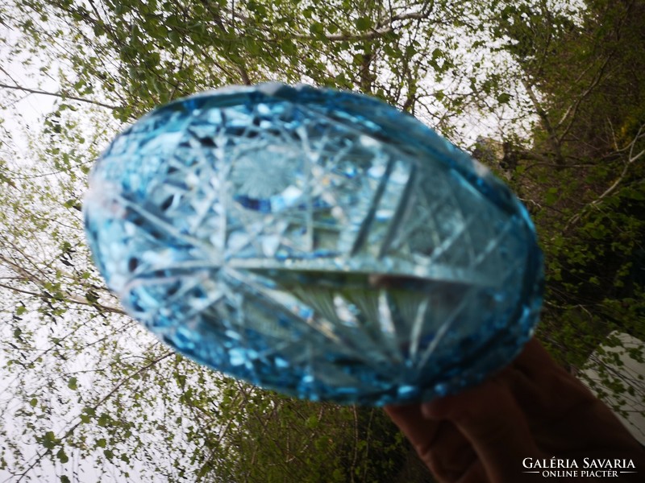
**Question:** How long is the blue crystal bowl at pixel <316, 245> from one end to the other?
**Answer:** 195 mm.

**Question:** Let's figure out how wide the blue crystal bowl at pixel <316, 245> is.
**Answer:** 129 mm.

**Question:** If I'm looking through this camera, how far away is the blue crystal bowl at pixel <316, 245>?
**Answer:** 293 mm.

